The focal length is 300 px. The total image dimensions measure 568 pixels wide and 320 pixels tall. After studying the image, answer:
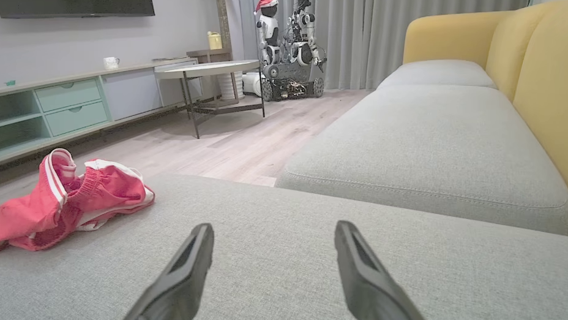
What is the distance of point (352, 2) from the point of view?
3.57m

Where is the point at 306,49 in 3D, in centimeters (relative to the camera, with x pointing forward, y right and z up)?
(348.0, 23.4, 117.3)

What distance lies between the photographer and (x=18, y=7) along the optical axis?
1.88 meters

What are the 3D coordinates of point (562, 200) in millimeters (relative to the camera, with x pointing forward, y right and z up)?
(502, 464, -66)

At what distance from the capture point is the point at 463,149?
0.64m

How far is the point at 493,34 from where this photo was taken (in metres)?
2.31

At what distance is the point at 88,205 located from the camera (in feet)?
1.31

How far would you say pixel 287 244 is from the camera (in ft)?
1.11

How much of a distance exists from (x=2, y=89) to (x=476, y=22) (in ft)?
10.21

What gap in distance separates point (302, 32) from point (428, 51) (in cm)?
136.8

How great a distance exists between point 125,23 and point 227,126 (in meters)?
1.26

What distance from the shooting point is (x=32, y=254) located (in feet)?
1.21

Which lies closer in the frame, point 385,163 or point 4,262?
point 4,262

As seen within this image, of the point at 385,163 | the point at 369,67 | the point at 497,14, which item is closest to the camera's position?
the point at 385,163

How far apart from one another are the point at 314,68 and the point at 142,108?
6.367 ft

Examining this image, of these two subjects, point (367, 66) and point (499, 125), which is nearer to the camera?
point (499, 125)

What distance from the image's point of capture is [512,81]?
1390 mm

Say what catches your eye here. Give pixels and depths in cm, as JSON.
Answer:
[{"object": "garment", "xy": [62, 207], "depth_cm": 37.4}]
